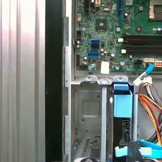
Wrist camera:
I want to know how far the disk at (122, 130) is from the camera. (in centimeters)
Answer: 20.6 centimeters
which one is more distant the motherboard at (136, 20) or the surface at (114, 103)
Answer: The motherboard at (136, 20)
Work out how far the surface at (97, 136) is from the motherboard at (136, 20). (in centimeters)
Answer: 24.2 centimeters
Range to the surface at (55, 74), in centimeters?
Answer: 19.3 centimeters
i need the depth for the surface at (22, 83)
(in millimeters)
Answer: 385 millimeters
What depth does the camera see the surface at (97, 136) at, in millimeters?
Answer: 356 millimeters
